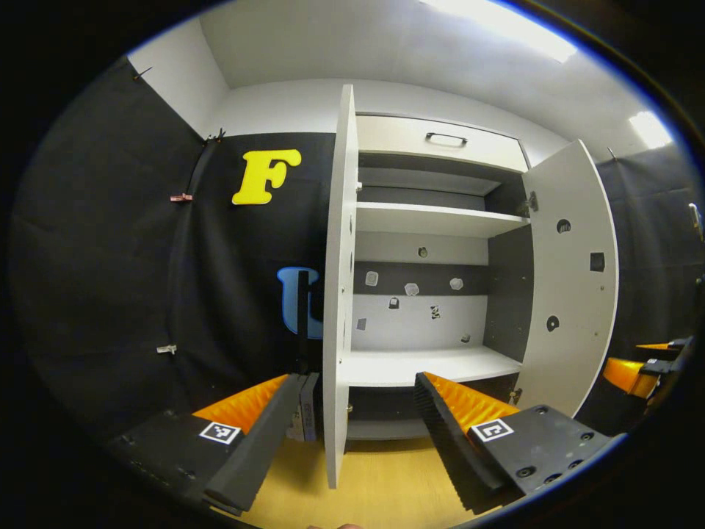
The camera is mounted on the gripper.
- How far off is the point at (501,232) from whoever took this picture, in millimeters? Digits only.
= 528
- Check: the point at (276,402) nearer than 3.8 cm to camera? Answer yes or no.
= no
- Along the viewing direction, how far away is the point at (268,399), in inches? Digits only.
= 4.0
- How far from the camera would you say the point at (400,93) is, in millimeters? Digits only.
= 820
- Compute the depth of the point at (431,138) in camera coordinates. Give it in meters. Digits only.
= 0.415
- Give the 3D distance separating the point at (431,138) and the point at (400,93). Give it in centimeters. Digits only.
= 74.2
